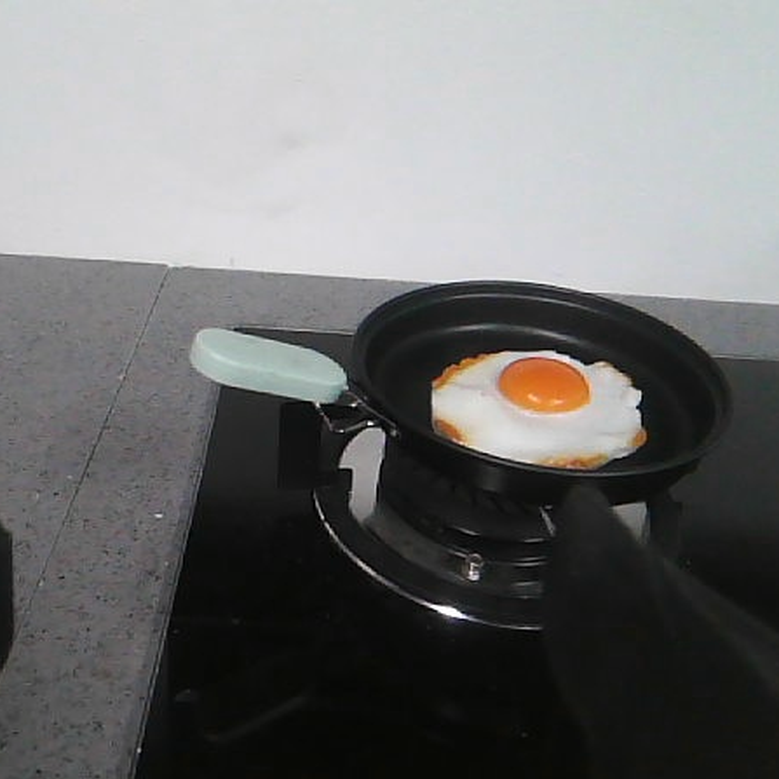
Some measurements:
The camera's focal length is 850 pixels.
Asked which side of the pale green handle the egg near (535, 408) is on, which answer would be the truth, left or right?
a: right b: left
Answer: a
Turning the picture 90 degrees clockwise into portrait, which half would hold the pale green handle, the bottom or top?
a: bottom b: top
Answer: b
